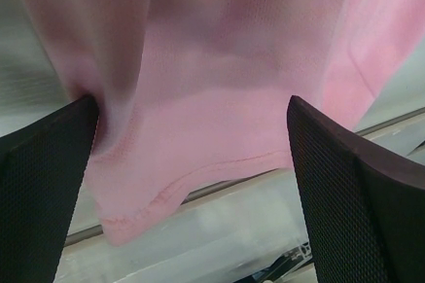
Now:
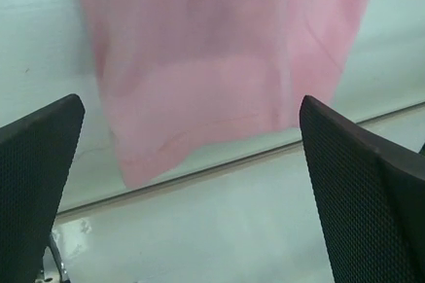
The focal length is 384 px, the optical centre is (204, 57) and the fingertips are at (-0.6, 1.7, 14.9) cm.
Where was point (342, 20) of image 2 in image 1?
[391, 43]
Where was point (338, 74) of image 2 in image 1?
[370, 98]
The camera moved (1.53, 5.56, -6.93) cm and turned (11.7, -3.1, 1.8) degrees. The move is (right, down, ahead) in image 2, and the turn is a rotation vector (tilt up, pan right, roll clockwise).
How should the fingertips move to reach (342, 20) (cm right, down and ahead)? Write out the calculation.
Same point in image 1: (391, 43)
Lens distortion: small
Without the rotation = (391, 43) rotated by (-11.7, 3.1, -1.8) degrees = (421, 116)
Shift in y = 116 - 20 = 96 px
Pixels from centre = 116 - 57 = 59 px
Depth = (focal length * move down - pixels from centre * move ahead) / shift = (384 * 5.56 - 59 * (-6.93)) / 96 = (2135.04 - (-408.87)) / 96 = 2543.91 / 96 = 26.5 cm
Right of the camera ~ 9.7 cm
Down from the camera ~ -2.5 cm
Offset = (right, down, depth) - fingertips = (9.7, -2.5, 26.5) - (-0.6, 1.7, 14.9) = (10.3, -4.2, 11.6) cm
Is that point where the fingertips would close? no
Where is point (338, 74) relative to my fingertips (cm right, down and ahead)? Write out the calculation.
Same point in image 1: (370, 98)
Lens distortion: small
Without the rotation = (370, 98) rotated by (-11.7, 3.1, -1.8) degrees = (406, 176)
Shift in y = 176 - 74 = 102 px
Pixels from centre = 176 - 57 = 119 px
Depth = (focal length * move down - pixels from centre * move ahead) / shift = (384 * 5.56 - 119 * (-6.93)) / 102 = (2135.04 - (-824.67)) / 102 = 2959.71 / 102 = 29.0 cm
Right of the camera = (x - centre x) * depth / focal length = (338 - 204) * 29.0 / 384 = 10.1 cm
Down from the camera = (y - centre y) * depth / focal length = (74 - 57) * 29.0 / 384 = 1.3 cm
Offset = (right, down, depth) - fingertips = (10.1, 1.3, 29.0) - (-0.6, 1.7, 14.9) = (10.7, -0.4, 14.1) cm
Is that point where the fingertips would close? no
